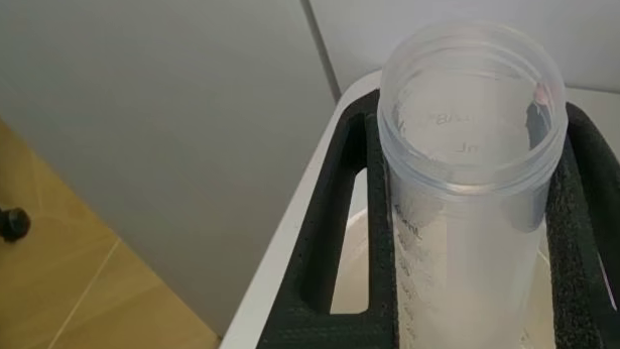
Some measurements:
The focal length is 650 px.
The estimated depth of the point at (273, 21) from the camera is 15.8 in.
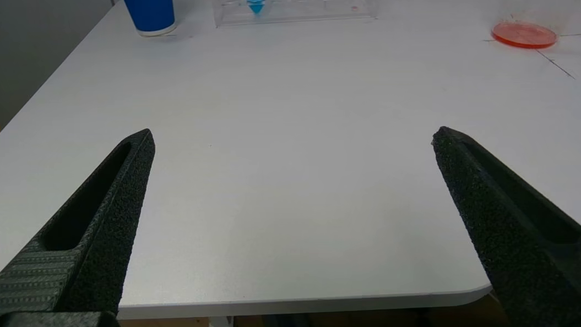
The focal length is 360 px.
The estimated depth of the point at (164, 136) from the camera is 13.2 in.
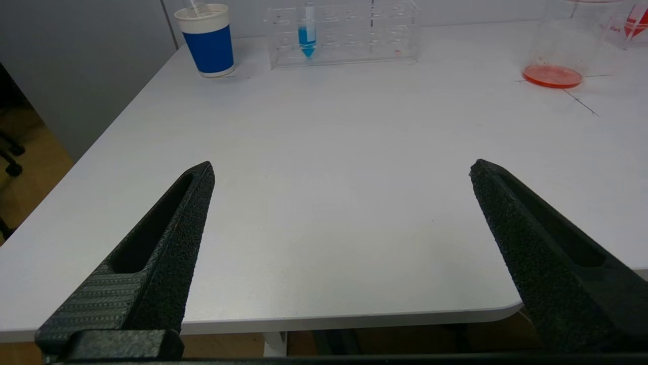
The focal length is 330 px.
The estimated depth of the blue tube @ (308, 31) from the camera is 20.3 in.
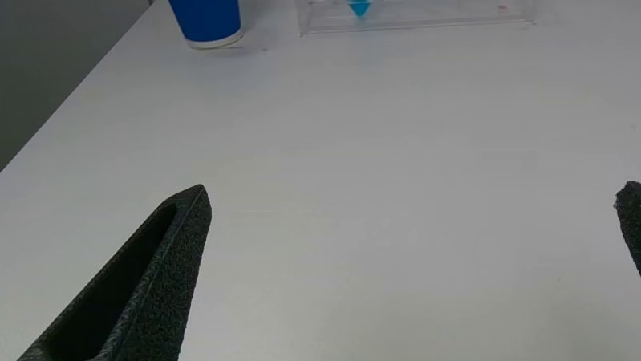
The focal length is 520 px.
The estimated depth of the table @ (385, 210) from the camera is 12.5 in.
